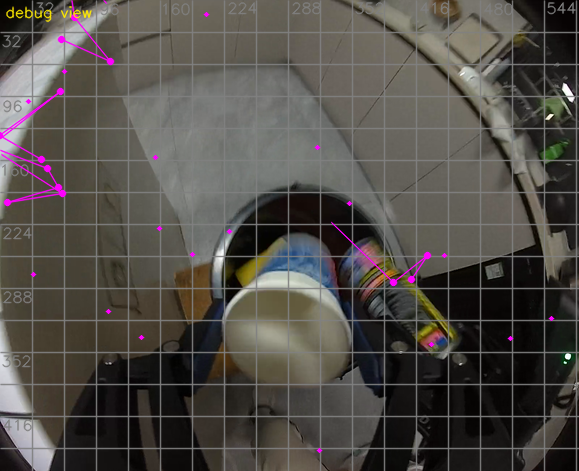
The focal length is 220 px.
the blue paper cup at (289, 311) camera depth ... 4 inches.
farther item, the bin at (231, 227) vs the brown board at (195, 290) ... The brown board.
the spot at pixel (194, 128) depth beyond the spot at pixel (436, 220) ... 8 inches.
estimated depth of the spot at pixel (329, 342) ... 4 inches.
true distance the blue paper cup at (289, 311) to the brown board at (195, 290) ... 15 inches.
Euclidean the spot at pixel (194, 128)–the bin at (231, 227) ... 42 inches.
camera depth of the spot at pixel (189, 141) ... 39 inches.
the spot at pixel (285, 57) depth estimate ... 48 inches.
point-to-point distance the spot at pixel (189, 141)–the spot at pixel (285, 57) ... 41 inches.
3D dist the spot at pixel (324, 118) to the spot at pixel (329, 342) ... 56 inches.
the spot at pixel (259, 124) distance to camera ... 43 inches.
